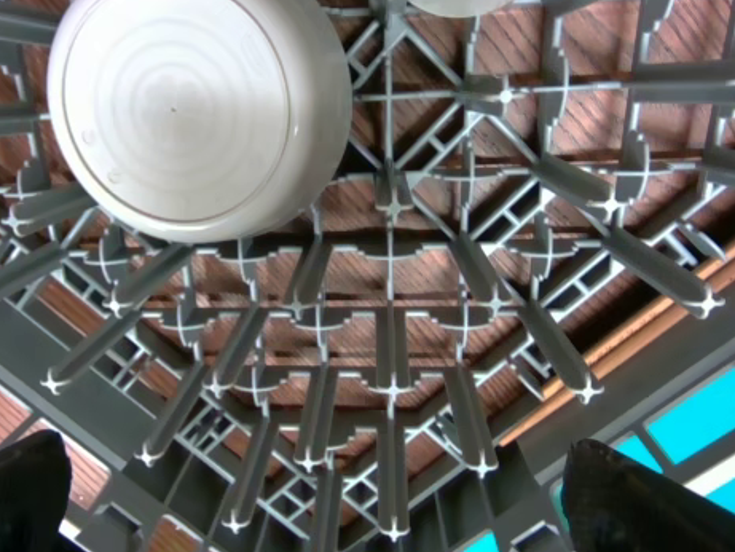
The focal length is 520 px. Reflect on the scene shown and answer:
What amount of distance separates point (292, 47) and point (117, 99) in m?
0.064

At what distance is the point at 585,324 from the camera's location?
0.292 m

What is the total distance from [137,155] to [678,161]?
0.238 m

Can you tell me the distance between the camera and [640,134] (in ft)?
0.793

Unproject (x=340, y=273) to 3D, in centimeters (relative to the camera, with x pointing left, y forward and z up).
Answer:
(1.6, 28.6, 0.1)

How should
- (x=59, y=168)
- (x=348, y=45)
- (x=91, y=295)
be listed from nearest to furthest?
1. (x=348, y=45)
2. (x=59, y=168)
3. (x=91, y=295)

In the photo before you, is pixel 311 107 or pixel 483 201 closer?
pixel 311 107

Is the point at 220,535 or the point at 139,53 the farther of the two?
the point at 220,535

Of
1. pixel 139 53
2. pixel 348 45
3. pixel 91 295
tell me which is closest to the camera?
pixel 139 53

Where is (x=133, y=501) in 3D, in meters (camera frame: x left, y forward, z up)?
(0.123, 0.261, -0.119)

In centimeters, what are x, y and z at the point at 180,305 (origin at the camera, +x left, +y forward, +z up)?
(10.0, 26.9, -1.6)

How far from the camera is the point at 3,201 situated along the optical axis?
0.893 ft

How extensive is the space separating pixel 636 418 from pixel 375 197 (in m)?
0.157

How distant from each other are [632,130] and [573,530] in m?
0.204

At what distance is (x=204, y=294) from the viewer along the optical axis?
0.290 meters

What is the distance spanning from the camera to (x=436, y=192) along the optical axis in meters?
0.267

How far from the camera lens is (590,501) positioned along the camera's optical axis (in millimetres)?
91

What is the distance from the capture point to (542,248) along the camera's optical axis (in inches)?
10.14

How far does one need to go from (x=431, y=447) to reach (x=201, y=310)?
16.2 cm

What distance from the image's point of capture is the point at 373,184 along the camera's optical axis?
265 mm

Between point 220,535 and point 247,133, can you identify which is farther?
point 220,535

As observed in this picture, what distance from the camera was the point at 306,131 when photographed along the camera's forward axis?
0.178 metres

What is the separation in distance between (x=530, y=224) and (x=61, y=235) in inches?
9.83
